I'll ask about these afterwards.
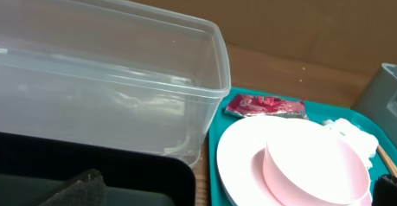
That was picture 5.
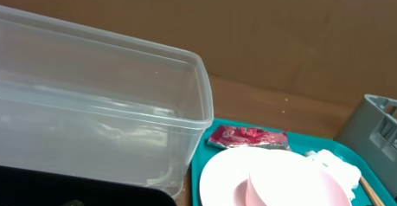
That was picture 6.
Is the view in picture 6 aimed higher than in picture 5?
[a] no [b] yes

b

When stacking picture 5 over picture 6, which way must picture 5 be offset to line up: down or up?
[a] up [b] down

b

